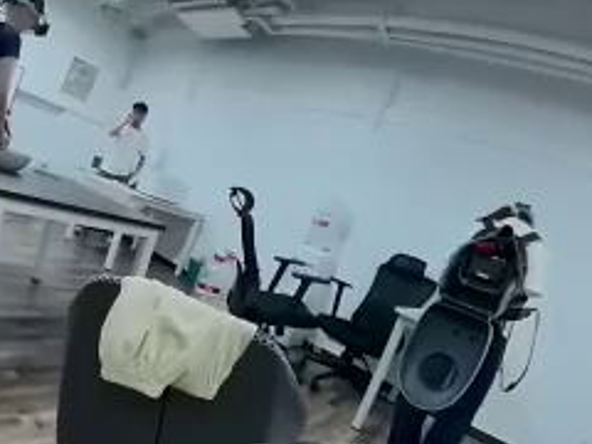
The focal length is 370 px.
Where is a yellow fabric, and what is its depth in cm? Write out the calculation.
Pixel: (161, 339)
Edge pixels: (107, 321), (227, 373)
Size in the image = √((227 − 107)² + (373 − 321)²) = 131 px
Real size ≈ 16.1 cm
Distance = focal length × real size / size in the image = 370 × 16.1 / 131 = 45.5 cm
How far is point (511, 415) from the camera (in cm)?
229.3
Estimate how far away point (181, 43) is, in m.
4.55
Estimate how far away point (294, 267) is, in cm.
292.9
